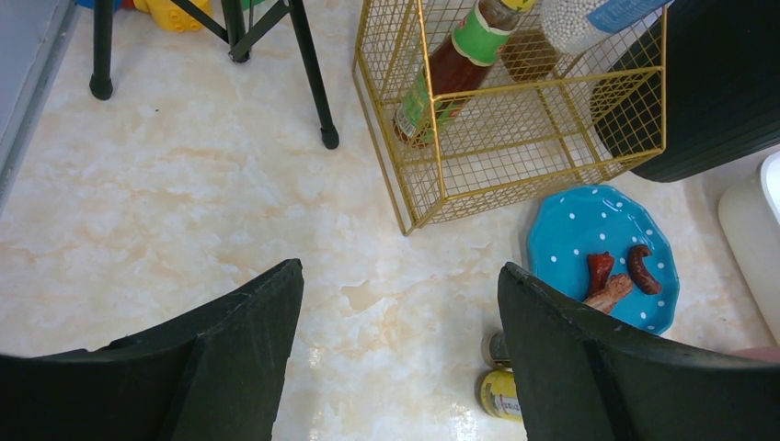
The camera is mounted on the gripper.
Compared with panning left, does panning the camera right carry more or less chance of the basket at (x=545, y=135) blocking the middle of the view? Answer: more
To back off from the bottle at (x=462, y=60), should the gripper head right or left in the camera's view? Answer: left
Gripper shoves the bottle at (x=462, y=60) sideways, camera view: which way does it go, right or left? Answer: right
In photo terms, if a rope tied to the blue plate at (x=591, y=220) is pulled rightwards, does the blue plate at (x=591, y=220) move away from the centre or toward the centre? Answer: away from the centre
